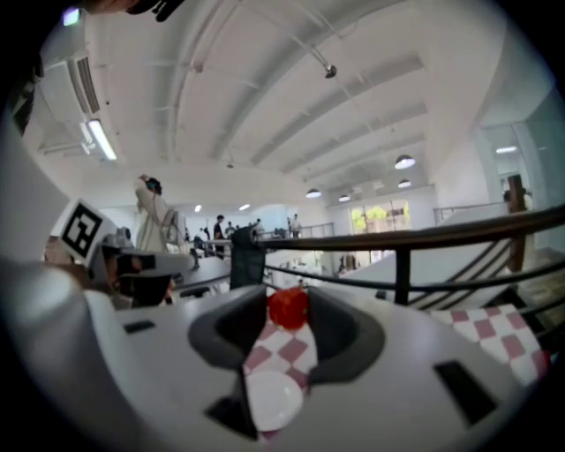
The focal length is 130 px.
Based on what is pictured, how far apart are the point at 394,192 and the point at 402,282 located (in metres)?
6.39

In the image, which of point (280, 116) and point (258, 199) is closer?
point (280, 116)

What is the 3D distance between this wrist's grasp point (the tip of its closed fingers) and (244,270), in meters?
0.85

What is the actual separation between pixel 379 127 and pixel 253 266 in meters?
4.57

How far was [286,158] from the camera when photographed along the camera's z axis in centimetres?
486.6

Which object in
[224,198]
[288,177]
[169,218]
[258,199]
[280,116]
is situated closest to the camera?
[169,218]

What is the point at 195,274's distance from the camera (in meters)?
1.14

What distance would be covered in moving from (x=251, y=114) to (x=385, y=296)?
4.05 meters

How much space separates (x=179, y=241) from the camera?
1.19 m

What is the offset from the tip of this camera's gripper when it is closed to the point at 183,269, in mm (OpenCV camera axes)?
(-133, 12, 42)

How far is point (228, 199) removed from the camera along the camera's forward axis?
4333 millimetres

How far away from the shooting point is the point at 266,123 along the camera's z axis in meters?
2.93

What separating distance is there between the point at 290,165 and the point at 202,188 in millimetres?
3545

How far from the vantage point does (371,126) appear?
9.648ft

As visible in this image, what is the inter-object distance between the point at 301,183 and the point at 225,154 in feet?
12.28

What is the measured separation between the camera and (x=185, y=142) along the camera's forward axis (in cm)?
266.9

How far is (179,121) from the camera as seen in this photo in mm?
1729

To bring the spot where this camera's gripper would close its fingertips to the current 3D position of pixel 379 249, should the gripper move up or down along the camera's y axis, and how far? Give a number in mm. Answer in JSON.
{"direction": "down", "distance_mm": 60}

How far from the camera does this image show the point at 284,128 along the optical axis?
3.25 metres

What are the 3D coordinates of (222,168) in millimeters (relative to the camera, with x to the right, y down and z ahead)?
(-2182, -1861, 4144)

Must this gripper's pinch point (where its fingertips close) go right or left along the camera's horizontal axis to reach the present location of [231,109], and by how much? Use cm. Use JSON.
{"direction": "left", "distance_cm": 114.1}

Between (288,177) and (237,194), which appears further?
(288,177)

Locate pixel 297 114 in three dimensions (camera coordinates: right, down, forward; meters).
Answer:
(0.297, -2.676, 2.752)

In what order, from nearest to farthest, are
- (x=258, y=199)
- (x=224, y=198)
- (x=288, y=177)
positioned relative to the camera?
(x=224, y=198), (x=258, y=199), (x=288, y=177)

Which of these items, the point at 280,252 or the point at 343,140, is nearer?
the point at 343,140

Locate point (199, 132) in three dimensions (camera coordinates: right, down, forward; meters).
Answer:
(-2.129, -2.184, 2.535)

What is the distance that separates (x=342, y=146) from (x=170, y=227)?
15.891 feet
